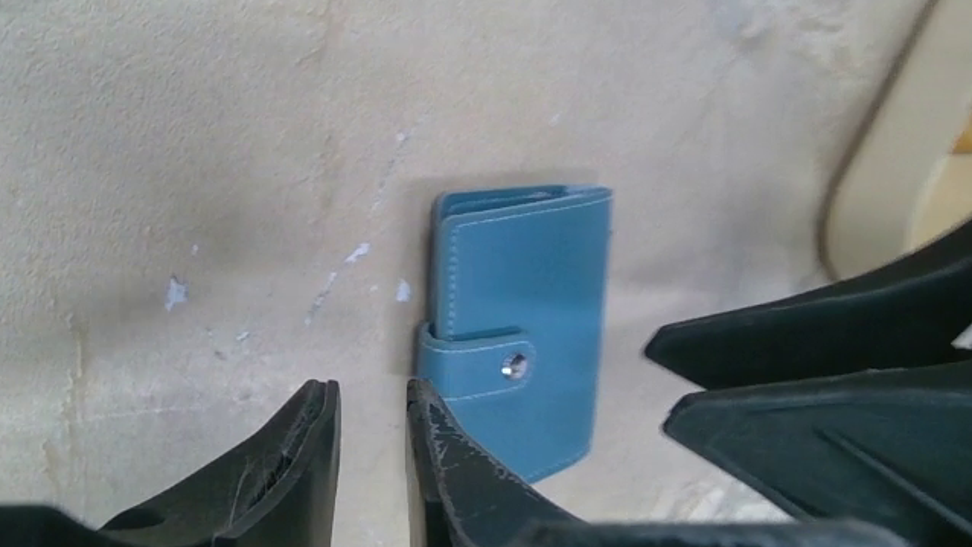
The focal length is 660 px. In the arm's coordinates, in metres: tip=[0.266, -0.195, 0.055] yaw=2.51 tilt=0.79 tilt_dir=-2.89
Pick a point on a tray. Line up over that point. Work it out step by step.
Tray: at (885, 118)
Where the gripper would land: (284, 334)
Offset right in the image ≈ 0.335 m
Offset up in the image ≈ 0.064 m
Image right, in the arm's axes = (cos(yaw), sin(yaw)) = (cos(2.51), sin(2.51)) = (-0.807, 0.590)
Image up, in the arm's axes = (-sin(yaw), cos(yaw)) = (-0.590, -0.807)
Move = offset right × image right + offset up × image up = 0.335 × (-0.807, 0.590) + 0.064 × (-0.590, -0.807) = (-0.308, 0.146) m
Goal = tip + move = (0.266, -0.195) + (-0.308, 0.146) = (-0.042, -0.049) m
Length of the move = √((-0.308)² + 0.146²) = 0.341 m
Lined up before the move (within 0.02 m)? 0.341 ≥ 0.02, so no
